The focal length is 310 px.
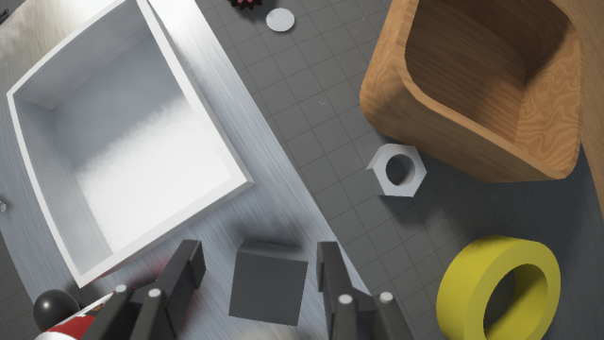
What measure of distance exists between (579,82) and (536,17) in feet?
0.250

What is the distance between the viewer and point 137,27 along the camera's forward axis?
0.219 meters

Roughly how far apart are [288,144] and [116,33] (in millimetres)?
170

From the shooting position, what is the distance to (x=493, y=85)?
0.257 metres

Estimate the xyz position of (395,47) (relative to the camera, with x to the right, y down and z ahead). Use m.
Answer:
(0.054, -0.070, 0.166)

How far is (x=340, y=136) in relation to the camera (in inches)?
9.69

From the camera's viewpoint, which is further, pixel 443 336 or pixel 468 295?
pixel 443 336

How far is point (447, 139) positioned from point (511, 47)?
175 millimetres

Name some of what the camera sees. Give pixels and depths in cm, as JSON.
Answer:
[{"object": "bin", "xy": [120, 141], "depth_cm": 23.1}, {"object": "ball", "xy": [53, 308], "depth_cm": 18.2}, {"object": "nut", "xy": [410, 165], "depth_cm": 23.6}, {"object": "block", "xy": [268, 282], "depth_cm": 19.0}, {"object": "coin", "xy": [280, 20], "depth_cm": 24.8}]

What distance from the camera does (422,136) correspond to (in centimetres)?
21.4

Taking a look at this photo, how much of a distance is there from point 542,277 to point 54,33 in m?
0.524

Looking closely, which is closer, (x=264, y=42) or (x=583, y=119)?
(x=264, y=42)

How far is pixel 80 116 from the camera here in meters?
0.229

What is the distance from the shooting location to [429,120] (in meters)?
0.180

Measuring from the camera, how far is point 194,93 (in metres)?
0.181

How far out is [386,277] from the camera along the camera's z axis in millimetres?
241

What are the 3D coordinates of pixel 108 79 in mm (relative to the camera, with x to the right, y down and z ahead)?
(-171, -79, 233)
